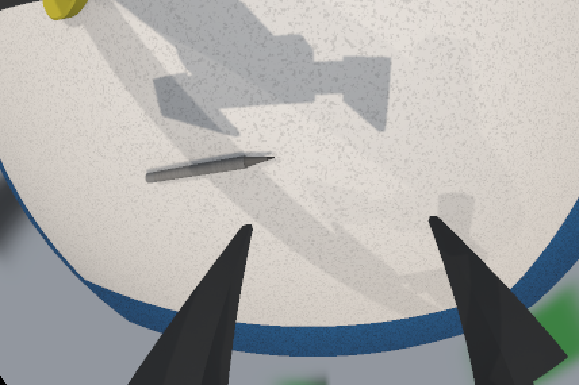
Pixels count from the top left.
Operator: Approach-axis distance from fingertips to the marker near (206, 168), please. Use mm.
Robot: 69 mm
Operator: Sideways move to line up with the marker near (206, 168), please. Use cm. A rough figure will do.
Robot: 11 cm to the left
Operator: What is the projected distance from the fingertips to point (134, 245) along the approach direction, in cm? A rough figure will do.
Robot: 8 cm
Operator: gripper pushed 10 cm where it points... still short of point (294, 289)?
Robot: no
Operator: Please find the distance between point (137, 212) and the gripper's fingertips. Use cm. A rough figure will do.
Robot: 28 cm
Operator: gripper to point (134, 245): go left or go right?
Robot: left
